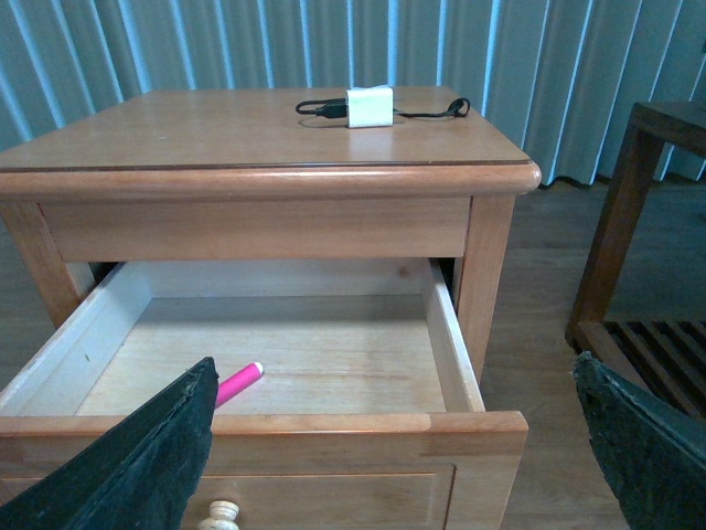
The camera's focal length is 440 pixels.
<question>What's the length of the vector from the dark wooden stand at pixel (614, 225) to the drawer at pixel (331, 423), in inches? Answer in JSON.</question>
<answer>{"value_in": 28}</answer>
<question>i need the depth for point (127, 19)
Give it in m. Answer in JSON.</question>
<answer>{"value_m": 1.30}</answer>
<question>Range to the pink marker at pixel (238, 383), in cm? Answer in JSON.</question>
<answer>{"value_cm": 43}</answer>
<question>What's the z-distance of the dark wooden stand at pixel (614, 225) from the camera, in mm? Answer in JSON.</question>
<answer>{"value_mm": 768}</answer>
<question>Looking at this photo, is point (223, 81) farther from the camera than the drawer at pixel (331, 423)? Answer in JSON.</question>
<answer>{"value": true}</answer>
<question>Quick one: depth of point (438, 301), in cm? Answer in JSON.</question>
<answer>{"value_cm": 42}</answer>
